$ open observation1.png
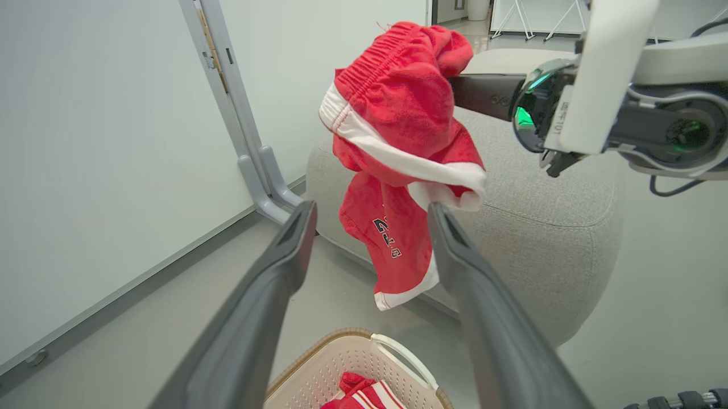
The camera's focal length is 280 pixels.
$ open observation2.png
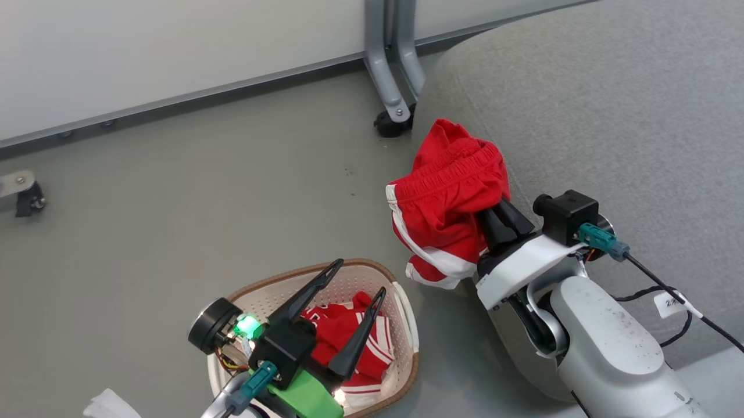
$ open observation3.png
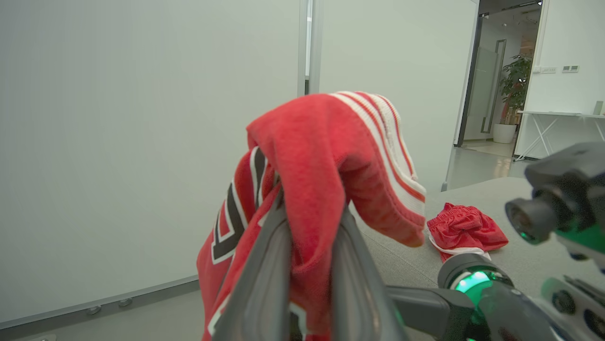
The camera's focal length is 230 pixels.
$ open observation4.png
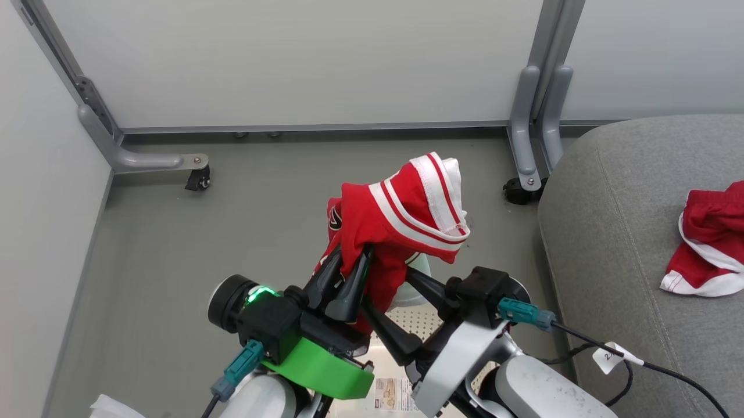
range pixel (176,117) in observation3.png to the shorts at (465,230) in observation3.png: 0.763m
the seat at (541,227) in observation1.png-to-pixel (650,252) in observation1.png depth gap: 0.339m
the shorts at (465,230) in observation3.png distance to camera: 0.468m
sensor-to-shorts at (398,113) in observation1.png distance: 0.146m
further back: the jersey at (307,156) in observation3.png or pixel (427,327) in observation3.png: pixel (427,327) in observation3.png
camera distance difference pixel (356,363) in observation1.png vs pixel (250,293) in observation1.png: 0.400m
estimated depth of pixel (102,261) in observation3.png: 0.631m
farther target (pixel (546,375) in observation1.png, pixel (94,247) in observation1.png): pixel (94,247) in observation1.png
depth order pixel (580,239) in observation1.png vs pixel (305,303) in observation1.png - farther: pixel (305,303) in observation1.png
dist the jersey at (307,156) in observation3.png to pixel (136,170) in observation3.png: 0.724m
